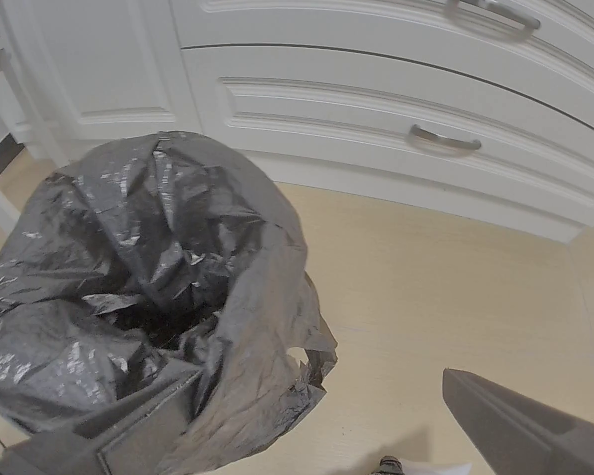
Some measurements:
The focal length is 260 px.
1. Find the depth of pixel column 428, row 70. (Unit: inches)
around 10.5 in
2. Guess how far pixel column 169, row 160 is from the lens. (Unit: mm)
around 175 mm
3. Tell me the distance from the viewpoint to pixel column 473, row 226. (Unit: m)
around 0.440 m
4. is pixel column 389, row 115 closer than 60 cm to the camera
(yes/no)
yes
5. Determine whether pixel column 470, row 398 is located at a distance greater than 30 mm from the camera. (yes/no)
yes
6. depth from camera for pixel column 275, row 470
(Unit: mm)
around 242 mm
